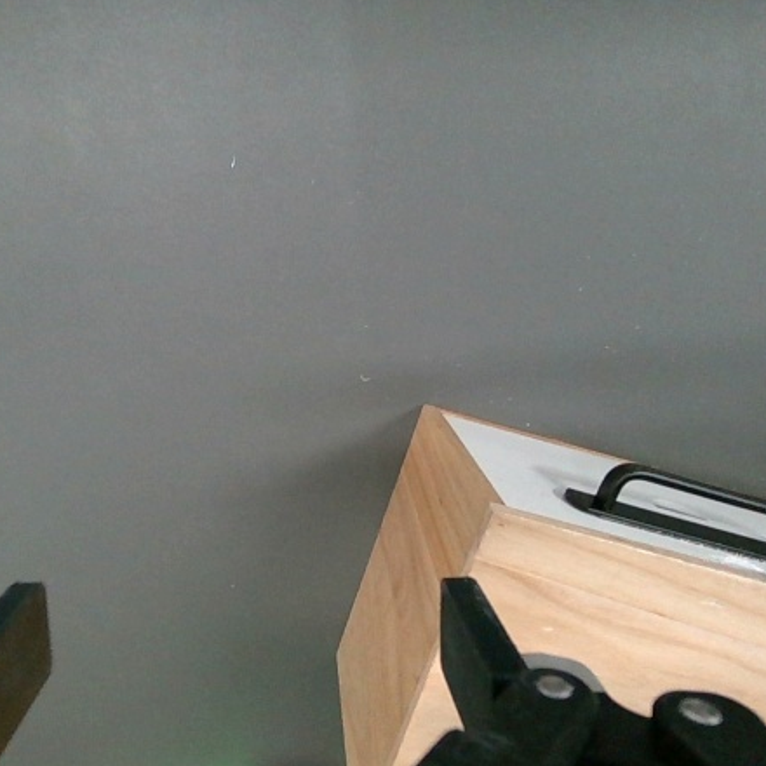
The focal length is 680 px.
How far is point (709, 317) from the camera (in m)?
0.56
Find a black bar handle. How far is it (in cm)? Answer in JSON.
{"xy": [606, 505], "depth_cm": 41.8}
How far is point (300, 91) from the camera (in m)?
0.52
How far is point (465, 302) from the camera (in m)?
0.56
